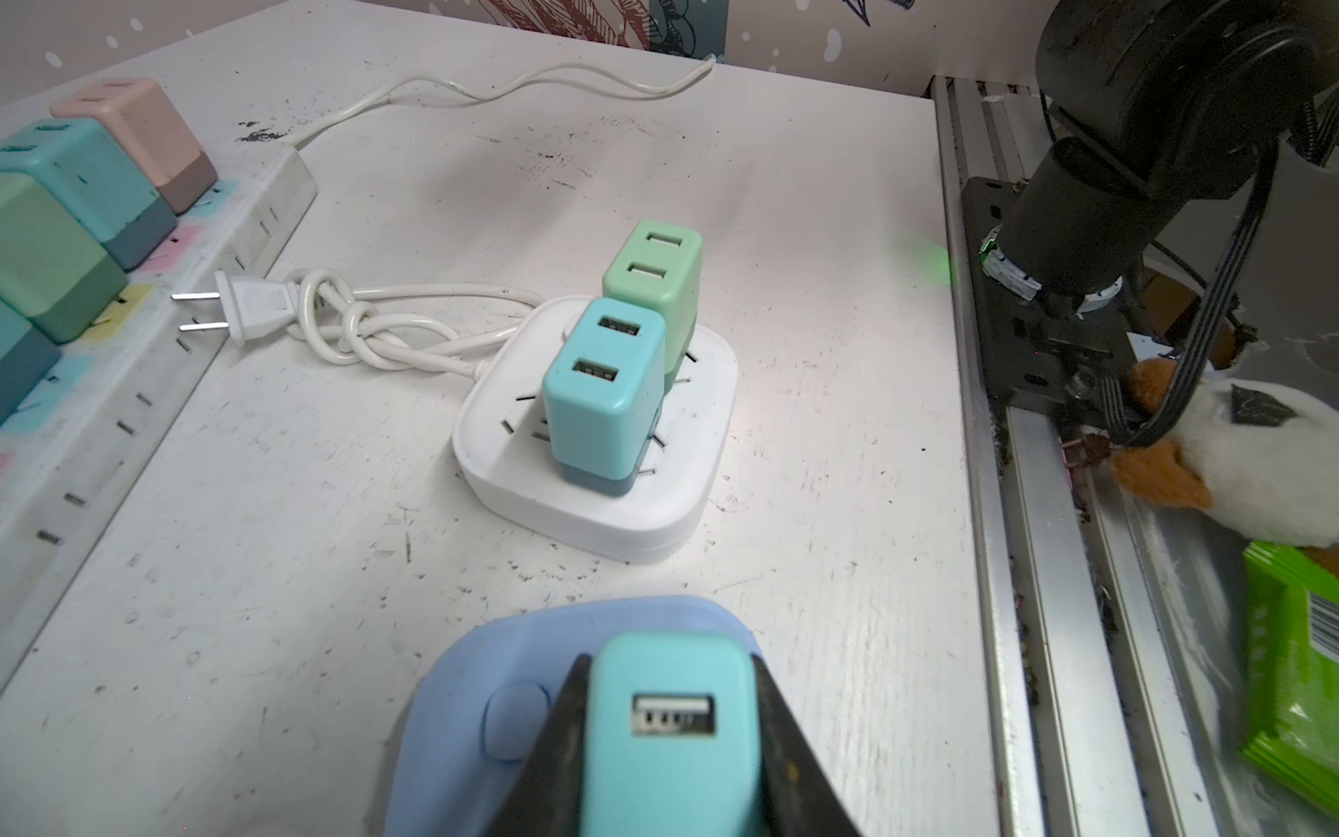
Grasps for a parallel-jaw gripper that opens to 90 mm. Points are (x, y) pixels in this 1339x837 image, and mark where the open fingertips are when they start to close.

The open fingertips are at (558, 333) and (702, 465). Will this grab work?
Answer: Yes

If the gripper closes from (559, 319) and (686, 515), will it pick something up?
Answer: Yes

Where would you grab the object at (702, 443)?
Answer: [[596, 269], [757, 333]]

